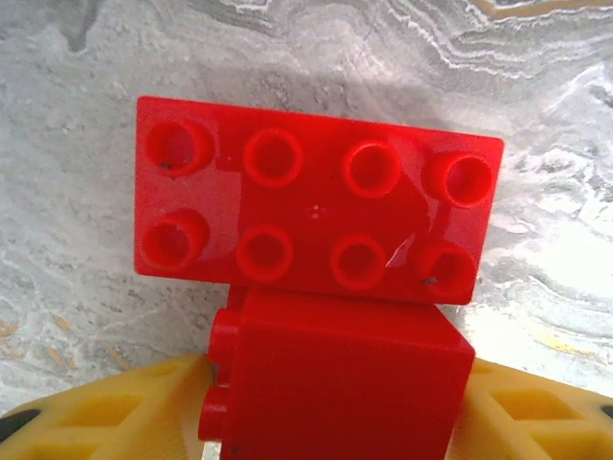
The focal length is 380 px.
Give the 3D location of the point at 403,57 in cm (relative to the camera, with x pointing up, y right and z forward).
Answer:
(3.7, 2.0, 7.9)

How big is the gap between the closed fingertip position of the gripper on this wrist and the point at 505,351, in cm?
4.8

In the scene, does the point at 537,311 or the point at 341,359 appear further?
the point at 537,311

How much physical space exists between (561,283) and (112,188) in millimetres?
109

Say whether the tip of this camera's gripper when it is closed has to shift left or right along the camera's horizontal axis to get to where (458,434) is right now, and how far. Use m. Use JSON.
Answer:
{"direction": "right", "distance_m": 0.027}

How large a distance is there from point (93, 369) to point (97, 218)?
0.04 metres

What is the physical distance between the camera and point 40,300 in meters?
0.09

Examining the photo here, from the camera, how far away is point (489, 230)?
88 mm

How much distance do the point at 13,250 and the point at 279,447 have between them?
0.243 ft

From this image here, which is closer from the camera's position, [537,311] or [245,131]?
[245,131]

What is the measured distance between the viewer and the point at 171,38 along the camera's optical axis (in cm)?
7.7

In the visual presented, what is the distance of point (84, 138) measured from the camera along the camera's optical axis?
0.265 ft

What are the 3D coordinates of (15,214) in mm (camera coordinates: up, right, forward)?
(4, -67, 84)

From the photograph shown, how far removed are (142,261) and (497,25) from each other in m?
0.09

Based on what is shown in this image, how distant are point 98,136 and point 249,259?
0.152 ft

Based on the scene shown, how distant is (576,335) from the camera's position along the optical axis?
3.73 inches

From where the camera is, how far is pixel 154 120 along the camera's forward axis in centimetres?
6.1

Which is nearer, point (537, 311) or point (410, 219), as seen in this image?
point (410, 219)

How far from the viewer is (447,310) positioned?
0.09 m

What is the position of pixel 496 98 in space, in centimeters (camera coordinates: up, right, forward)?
(2.9, 4.1, 8.2)

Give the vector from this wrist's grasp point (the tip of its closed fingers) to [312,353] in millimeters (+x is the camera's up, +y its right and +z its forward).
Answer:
(15, -1, -33)

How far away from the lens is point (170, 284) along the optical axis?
0.290ft

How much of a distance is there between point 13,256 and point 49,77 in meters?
0.04

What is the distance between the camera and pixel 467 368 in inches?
2.43
